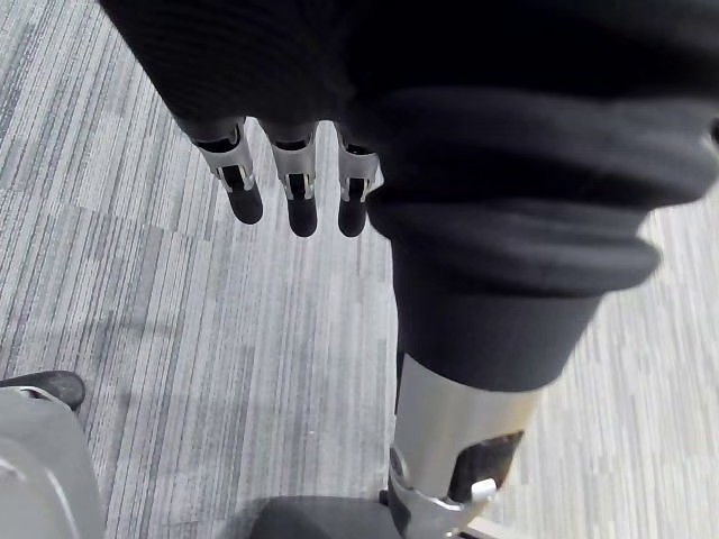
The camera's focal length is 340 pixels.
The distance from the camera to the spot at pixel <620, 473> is 41.2 in.
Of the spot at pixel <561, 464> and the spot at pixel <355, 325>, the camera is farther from the spot at pixel <561, 464>.
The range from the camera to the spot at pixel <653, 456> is 46.1 in.
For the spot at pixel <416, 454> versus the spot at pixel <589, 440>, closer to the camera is the spot at pixel <416, 454>.
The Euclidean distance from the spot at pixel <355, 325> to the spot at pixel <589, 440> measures 32.5 in.
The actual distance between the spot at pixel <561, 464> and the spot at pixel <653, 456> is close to 22.6 in.
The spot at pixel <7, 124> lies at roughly 18.3 in from the camera.
